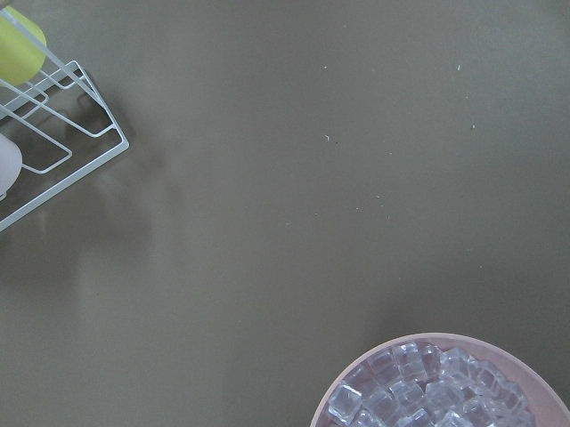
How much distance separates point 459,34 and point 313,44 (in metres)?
0.164

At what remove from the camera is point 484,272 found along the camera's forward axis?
1.329 feet

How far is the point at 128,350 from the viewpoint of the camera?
0.419m

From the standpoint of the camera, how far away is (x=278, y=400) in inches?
15.56

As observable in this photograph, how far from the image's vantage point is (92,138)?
47.3cm

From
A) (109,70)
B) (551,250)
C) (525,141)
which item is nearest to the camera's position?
(551,250)

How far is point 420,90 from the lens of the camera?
45.5 centimetres

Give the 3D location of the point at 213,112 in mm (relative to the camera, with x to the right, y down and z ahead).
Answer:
(-82, -118, 472)

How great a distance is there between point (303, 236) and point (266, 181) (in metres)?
0.072

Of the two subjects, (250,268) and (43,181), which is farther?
(43,181)

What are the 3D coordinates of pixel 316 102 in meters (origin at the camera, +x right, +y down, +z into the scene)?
(0.035, -0.127, 0.462)

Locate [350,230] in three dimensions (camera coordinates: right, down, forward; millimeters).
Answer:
(67, 15, 426)

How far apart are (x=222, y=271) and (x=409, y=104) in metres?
0.270

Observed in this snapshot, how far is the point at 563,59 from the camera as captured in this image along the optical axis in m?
0.447

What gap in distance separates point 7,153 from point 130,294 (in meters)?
0.176

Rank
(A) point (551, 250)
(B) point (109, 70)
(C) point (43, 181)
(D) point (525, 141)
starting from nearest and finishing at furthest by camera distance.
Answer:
(A) point (551, 250) → (D) point (525, 141) → (C) point (43, 181) → (B) point (109, 70)

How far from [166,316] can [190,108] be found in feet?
0.764

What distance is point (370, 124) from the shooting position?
1.480 feet

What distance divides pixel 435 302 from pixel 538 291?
0.098 metres

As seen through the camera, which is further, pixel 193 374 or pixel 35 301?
pixel 35 301

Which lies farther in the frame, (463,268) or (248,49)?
(248,49)

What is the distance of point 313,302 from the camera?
1.356 ft

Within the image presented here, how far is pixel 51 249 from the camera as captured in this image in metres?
0.452
